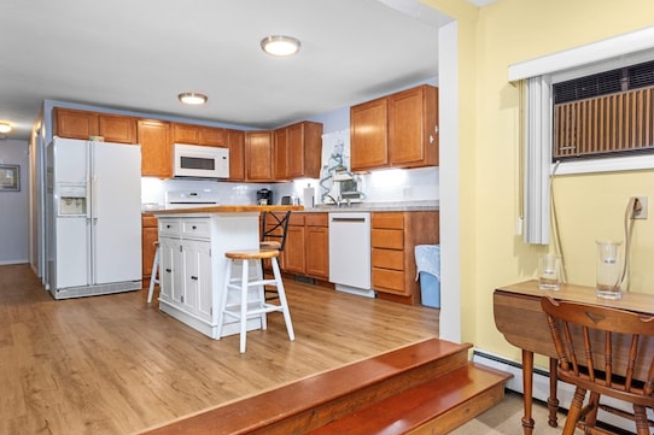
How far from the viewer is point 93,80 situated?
404 centimetres

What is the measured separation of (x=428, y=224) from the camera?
400cm

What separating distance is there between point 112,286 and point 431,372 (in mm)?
3615

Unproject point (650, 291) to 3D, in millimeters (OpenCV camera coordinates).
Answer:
(1528, 347, 1954)

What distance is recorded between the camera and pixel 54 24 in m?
2.85

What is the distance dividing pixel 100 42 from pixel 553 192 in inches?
131

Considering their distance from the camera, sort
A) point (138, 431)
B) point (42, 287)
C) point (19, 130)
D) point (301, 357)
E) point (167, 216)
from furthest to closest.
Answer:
point (19, 130) > point (42, 287) > point (167, 216) > point (301, 357) > point (138, 431)

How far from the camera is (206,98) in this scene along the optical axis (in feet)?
15.6

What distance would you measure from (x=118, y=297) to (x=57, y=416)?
2730 millimetres

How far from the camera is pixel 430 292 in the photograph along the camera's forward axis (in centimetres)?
369

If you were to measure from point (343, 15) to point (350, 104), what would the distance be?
7.71 ft

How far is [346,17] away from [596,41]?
1.51 m

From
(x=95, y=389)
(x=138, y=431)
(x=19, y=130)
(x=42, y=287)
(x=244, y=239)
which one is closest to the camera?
(x=138, y=431)

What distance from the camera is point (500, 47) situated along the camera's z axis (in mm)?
2485

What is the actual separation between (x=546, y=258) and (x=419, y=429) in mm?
1034

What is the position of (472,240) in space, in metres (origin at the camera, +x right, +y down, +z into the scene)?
(0.92, 0.15, 2.61)

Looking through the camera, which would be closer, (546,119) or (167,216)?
(546,119)

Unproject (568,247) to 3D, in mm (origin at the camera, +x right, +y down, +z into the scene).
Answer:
(1307, 163, 2237)

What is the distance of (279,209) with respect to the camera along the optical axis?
264 cm

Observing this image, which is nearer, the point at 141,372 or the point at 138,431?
the point at 138,431

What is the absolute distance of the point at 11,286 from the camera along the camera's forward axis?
16.6 ft

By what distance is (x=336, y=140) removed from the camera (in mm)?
5418

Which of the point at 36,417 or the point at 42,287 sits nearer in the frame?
the point at 36,417
